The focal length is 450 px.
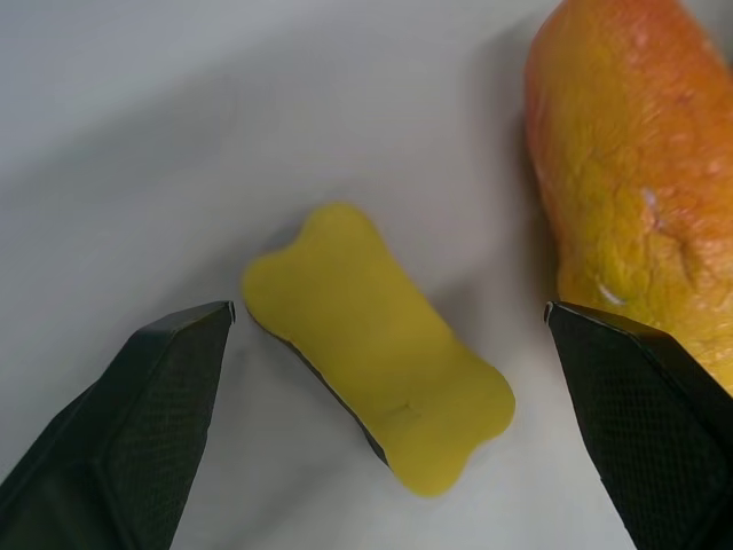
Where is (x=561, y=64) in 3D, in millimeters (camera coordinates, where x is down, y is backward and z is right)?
(-50, -106, 48)

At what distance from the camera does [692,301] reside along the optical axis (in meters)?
0.092

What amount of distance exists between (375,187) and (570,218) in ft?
0.183

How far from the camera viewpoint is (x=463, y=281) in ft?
0.448

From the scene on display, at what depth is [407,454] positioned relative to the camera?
103mm

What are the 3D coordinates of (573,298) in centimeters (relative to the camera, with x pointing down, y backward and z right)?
(0.6, -11.1, 5.3)

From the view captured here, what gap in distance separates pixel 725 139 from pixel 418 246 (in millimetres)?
75

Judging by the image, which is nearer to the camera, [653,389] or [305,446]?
[653,389]

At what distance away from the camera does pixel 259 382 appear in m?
0.114

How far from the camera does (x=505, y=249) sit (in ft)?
0.460

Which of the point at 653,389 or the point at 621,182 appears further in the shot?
the point at 621,182

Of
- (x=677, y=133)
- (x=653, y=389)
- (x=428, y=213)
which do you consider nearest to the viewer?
(x=653, y=389)

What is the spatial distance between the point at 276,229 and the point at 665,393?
97mm

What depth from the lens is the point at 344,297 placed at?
0.348 ft

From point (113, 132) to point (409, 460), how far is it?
11.4cm

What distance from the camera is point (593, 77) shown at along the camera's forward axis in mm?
101

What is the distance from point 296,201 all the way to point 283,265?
3.0 centimetres

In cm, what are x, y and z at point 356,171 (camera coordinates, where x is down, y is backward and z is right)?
(-3.1, -13.6, -0.1)

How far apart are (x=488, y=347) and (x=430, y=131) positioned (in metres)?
0.069

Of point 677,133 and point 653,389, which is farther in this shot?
point 677,133

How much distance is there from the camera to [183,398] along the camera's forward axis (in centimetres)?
7.4

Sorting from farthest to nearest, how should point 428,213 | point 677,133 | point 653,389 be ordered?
point 428,213 → point 677,133 → point 653,389

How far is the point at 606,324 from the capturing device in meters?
0.077
